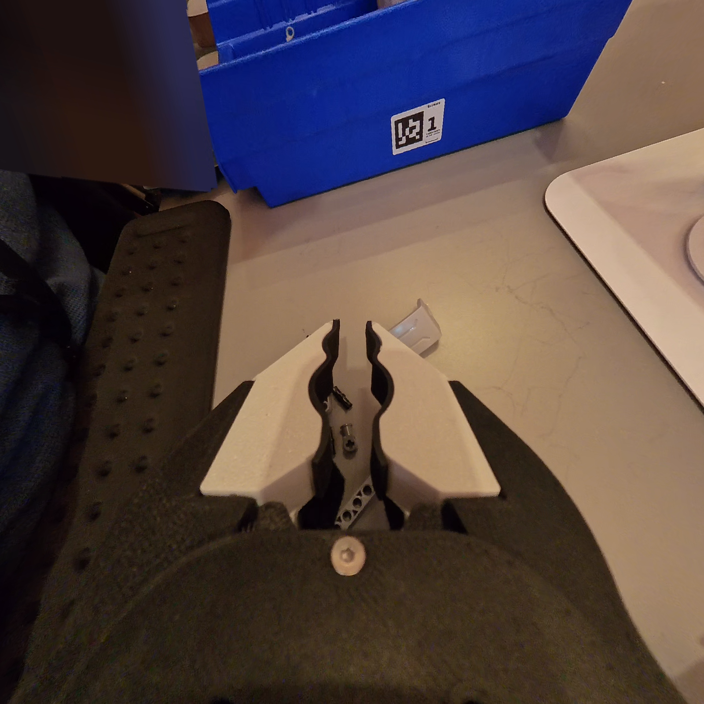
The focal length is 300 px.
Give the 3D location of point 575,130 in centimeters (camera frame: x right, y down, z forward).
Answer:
(18.2, -18.0, 24.0)

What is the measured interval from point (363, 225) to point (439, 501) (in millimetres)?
223

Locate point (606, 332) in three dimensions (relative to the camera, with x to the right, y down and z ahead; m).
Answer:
(0.148, -0.011, 0.172)

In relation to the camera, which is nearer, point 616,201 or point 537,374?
point 537,374

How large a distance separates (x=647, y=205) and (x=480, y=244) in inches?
4.25

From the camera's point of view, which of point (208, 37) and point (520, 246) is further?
point (208, 37)

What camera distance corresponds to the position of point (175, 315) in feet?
0.685

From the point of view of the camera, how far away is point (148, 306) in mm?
217

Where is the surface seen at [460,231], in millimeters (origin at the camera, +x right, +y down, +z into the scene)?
(81, -90, 221)

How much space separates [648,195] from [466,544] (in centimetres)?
27.3

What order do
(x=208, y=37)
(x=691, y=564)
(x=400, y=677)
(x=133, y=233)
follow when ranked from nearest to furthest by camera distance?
(x=400, y=677), (x=691, y=564), (x=133, y=233), (x=208, y=37)

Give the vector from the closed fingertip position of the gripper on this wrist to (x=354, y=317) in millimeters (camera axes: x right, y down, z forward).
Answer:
(1, -9, 55)

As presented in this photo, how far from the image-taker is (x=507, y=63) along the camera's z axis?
198mm

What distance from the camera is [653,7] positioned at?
0.285 m

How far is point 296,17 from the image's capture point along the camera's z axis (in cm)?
29.3

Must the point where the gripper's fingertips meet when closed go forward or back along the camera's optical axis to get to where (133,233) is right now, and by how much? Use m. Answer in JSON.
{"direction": "forward", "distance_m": 0.103}

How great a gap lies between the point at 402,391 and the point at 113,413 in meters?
0.191

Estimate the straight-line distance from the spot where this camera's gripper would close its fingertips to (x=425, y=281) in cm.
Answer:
8.4

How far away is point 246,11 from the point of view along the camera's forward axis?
0.919 ft

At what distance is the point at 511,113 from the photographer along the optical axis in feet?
0.759

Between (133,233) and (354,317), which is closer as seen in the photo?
(354,317)

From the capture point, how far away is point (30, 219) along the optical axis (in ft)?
0.629

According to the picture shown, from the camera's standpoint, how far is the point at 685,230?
185 millimetres

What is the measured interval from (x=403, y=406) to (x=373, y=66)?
0.216 meters

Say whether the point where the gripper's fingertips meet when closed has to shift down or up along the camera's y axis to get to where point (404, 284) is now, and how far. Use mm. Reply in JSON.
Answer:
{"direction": "up", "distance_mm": 33}

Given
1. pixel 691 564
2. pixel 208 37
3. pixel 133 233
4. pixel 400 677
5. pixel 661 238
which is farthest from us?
pixel 208 37

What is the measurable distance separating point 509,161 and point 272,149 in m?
0.187
